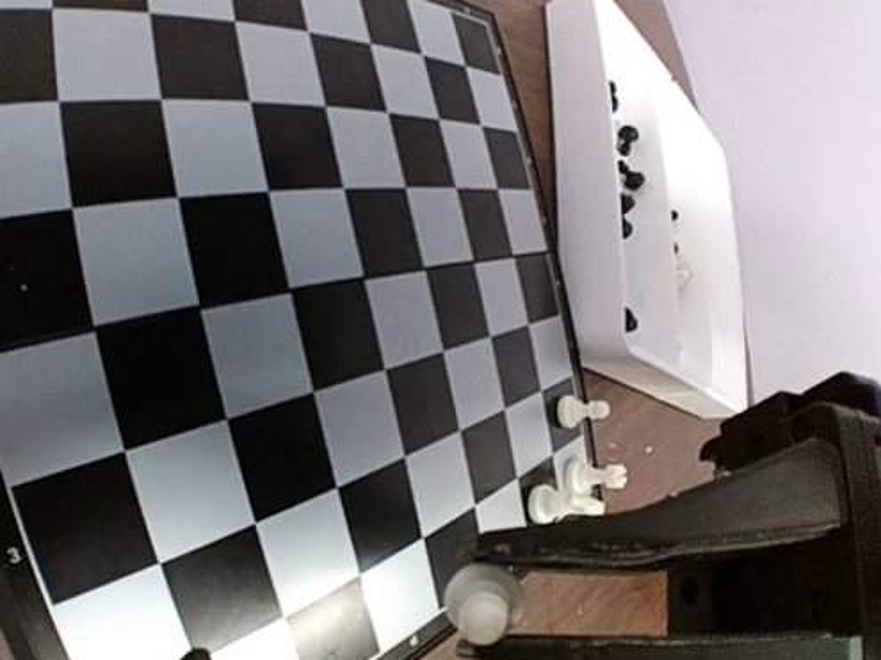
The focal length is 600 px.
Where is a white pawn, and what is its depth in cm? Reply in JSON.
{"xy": [573, 410], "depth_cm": 28.2}
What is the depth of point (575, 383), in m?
0.298
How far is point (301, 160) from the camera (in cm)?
19.0
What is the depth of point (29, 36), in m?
0.127
